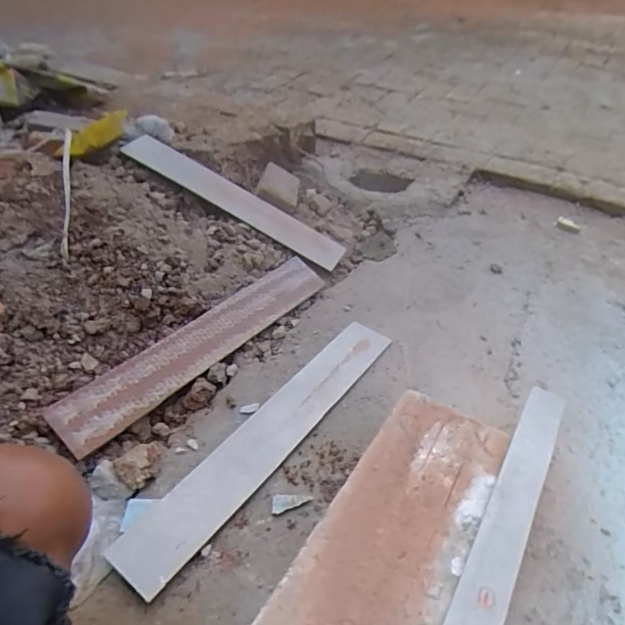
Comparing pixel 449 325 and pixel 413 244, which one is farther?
pixel 413 244

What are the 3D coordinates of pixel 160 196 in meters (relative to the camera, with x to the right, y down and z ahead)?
(-0.379, -0.288, 1.190)

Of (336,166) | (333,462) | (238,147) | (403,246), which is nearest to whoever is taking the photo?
(333,462)

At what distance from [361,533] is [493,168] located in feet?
4.31

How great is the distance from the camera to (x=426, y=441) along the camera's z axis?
2.196ft

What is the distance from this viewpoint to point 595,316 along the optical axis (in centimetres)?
105.1

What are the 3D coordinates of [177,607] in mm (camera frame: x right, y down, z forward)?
(-170, 372, 604)

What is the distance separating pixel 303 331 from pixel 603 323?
0.65 metres

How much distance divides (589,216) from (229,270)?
1.04m

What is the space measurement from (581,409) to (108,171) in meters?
1.18

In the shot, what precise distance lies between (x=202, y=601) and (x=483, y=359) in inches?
25.20

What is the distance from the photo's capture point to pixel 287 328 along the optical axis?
100.0 cm

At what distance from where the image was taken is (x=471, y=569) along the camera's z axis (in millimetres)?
534

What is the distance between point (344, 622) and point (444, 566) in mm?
130

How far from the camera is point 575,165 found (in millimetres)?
1510

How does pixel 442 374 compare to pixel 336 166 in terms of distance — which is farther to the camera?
pixel 336 166

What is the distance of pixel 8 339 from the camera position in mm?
797

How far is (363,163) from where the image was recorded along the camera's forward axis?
63.63 inches

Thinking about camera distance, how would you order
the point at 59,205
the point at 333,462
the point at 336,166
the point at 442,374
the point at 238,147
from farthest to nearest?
the point at 336,166
the point at 238,147
the point at 59,205
the point at 442,374
the point at 333,462

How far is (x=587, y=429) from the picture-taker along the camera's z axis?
2.672 feet

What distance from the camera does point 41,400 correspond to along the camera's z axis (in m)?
0.77

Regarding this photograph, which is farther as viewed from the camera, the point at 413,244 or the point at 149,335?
the point at 413,244

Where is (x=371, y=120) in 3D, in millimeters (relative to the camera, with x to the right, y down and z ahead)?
(229, -742, 1846)
